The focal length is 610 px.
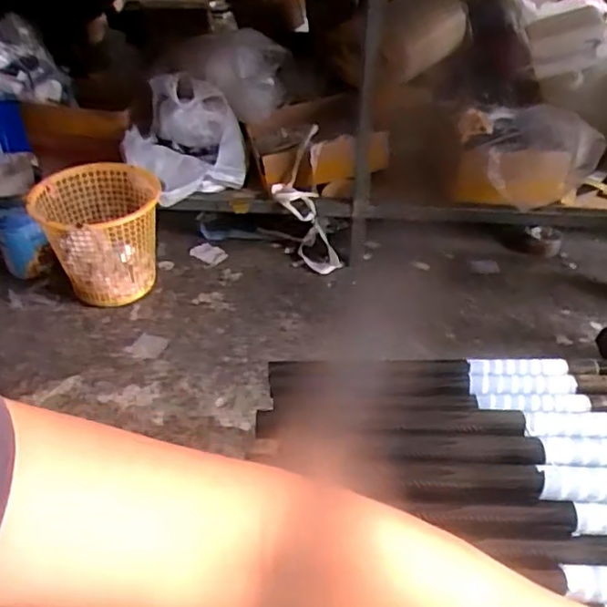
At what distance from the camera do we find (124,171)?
142.1 centimetres

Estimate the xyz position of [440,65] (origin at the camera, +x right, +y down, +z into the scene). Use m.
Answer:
(0.442, -0.769, 1.960)

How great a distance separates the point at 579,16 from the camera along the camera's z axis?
1708 mm

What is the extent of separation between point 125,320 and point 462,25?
1.234 metres

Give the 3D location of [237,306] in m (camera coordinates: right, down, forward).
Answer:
(-0.159, 0.008, 1.461)

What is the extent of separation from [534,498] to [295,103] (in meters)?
1.404

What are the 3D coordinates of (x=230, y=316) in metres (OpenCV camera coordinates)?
(-0.176, 0.032, 1.458)

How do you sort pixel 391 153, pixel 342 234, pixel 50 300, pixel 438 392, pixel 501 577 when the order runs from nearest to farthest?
pixel 501 577 < pixel 438 392 < pixel 50 300 < pixel 391 153 < pixel 342 234

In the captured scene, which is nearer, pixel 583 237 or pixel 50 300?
pixel 50 300

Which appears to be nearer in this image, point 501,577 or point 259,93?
point 501,577

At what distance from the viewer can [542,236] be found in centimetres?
163.8

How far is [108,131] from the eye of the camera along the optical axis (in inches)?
61.86

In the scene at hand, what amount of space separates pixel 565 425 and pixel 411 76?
1.702m

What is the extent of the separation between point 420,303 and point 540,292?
1.032 feet

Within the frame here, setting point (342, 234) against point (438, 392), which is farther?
point (342, 234)

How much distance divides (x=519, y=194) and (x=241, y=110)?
749 millimetres

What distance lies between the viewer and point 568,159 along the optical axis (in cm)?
143.5

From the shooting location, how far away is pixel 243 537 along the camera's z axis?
271 mm

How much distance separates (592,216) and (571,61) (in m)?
0.472

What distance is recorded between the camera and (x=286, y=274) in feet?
5.022

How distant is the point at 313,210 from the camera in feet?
4.786

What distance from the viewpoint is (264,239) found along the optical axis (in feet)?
5.433

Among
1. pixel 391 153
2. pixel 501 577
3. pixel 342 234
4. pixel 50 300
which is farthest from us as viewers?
pixel 342 234
